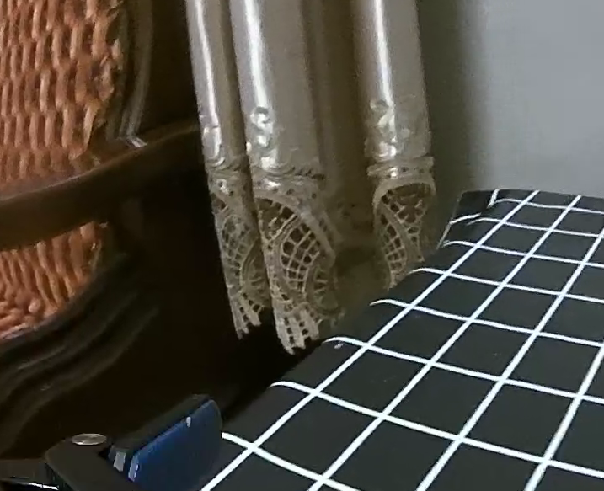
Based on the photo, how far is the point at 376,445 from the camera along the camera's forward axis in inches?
10.00

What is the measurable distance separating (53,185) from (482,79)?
403 millimetres

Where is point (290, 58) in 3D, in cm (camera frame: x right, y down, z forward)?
(-1.3, -15.7, 51.6)

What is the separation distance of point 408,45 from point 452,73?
0.071 metres

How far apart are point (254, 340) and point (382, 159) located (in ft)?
0.751

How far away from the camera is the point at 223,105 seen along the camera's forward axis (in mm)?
544

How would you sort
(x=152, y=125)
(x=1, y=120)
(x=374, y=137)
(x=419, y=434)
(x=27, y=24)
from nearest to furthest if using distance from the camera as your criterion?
1. (x=419, y=434)
2. (x=374, y=137)
3. (x=152, y=125)
4. (x=27, y=24)
5. (x=1, y=120)

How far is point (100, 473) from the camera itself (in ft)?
0.285

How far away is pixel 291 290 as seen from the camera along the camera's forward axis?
567 mm

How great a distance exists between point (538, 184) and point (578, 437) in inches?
14.65

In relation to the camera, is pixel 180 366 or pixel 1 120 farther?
pixel 1 120

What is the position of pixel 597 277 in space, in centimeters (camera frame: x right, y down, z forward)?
(17.9, 2.0, 35.2)

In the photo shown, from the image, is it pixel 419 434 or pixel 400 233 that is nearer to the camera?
pixel 419 434

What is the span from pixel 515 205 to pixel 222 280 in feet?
1.091

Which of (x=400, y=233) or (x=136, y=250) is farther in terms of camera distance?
(x=136, y=250)

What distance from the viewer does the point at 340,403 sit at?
28.5 centimetres

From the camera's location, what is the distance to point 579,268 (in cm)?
36.5

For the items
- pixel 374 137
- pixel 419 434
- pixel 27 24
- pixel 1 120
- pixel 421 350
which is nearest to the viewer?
pixel 419 434

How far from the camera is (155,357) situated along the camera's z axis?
65.8cm

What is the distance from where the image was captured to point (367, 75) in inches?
21.49

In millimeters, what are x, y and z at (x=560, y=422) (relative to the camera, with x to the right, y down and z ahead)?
(107, 76, 242)

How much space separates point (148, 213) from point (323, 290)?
206mm

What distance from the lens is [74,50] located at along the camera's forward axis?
0.693m
